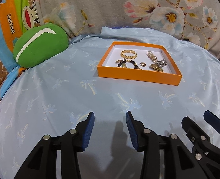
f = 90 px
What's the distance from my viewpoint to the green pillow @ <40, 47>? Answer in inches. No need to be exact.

Approx. 13 in

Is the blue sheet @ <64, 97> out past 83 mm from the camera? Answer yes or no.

Yes

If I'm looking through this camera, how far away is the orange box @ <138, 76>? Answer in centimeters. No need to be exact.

Approx. 20 cm

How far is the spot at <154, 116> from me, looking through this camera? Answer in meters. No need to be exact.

Approx. 0.14 m

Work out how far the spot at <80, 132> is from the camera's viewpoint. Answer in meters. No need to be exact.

Approx. 0.08 m

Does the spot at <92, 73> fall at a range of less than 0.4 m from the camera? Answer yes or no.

Yes

